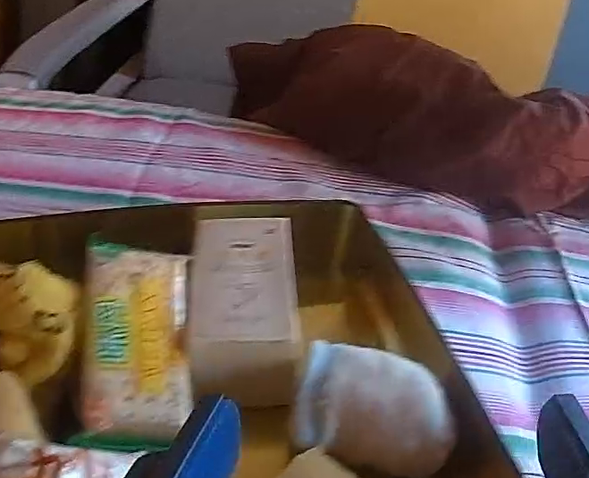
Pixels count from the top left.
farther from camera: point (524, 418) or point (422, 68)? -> point (422, 68)
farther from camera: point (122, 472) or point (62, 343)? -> point (62, 343)
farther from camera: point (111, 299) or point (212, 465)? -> point (111, 299)
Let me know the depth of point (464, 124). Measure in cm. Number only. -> 41.8
